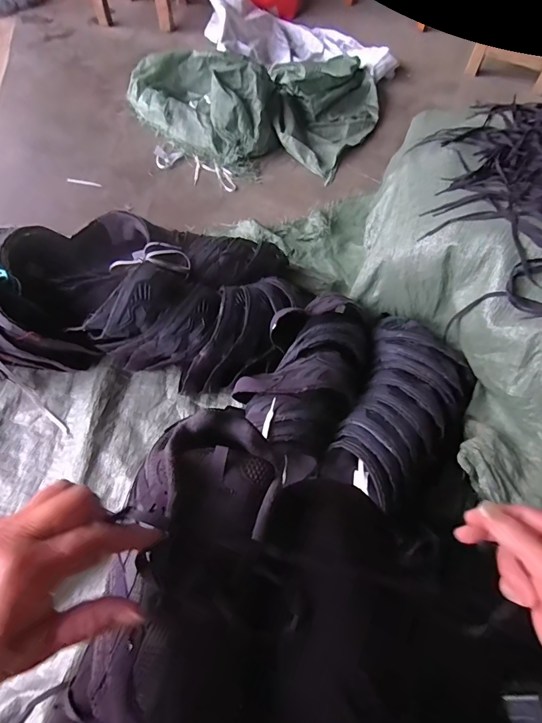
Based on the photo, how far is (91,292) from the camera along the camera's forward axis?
2.734 ft

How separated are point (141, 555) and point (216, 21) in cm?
196.3

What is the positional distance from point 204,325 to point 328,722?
1.929ft

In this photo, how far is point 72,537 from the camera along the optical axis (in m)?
0.233

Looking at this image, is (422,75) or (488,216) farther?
(422,75)

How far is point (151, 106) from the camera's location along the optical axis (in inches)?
51.30

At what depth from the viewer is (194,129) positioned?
1.261 m

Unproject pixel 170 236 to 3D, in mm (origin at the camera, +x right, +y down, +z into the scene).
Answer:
(-212, -262, 866)

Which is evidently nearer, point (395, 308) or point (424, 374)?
point (424, 374)

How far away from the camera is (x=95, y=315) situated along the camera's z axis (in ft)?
2.351

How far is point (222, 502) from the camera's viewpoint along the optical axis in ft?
1.035

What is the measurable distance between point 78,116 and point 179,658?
180.8 cm

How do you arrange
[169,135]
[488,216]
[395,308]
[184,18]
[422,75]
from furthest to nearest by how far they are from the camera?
[184,18], [422,75], [169,135], [395,308], [488,216]

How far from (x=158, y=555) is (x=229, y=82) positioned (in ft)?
4.156

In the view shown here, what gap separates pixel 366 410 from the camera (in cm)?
69.4

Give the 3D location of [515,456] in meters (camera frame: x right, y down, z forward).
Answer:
(0.381, 0.148, 0.640)

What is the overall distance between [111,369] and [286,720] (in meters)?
0.700

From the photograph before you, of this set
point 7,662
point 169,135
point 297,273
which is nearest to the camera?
point 7,662

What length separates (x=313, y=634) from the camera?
31.4 centimetres

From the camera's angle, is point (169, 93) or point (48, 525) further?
point (169, 93)

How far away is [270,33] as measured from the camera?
1.527 meters

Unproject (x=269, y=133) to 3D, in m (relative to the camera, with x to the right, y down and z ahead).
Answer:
(-0.005, -0.677, 1.223)

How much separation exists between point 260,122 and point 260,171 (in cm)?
13.1
